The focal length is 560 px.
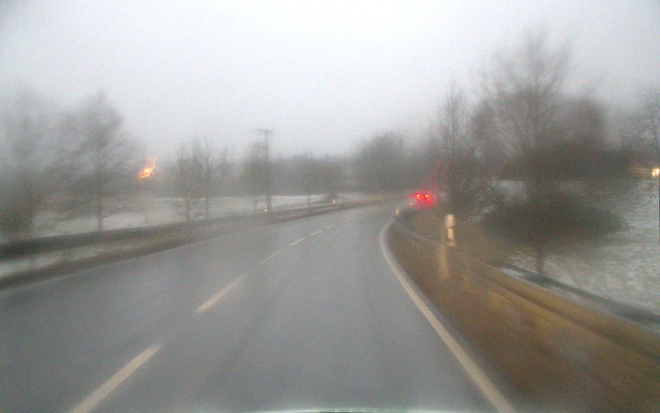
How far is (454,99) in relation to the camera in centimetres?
3537

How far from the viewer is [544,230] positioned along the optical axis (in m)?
18.8

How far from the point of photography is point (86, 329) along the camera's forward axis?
6.54m

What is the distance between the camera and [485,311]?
833cm

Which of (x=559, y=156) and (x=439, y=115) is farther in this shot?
(x=439, y=115)

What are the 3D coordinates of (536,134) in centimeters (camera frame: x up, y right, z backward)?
(223, 682, -1884)

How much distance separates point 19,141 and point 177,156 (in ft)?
45.8

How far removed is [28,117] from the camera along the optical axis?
2053 centimetres

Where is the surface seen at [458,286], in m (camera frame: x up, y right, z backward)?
(-1.60, 2.47, -11.13)

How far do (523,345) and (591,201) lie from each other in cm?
1190

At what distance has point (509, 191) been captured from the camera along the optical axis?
62.5ft

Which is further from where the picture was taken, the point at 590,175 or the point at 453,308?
the point at 590,175

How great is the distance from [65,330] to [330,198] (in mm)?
52207

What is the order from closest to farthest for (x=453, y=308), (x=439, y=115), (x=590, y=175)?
(x=453, y=308)
(x=590, y=175)
(x=439, y=115)

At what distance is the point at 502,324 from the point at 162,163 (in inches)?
1227

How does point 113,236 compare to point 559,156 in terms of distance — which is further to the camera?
point 559,156

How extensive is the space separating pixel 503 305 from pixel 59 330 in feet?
19.6

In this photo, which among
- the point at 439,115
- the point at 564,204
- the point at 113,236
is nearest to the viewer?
the point at 113,236

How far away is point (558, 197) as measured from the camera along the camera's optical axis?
18326 millimetres

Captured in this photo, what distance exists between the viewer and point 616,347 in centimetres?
393

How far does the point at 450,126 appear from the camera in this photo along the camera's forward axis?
35.3 meters

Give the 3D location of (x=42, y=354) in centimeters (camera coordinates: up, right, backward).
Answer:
(-145, -295, -558)

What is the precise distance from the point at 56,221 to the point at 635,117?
64.8 feet
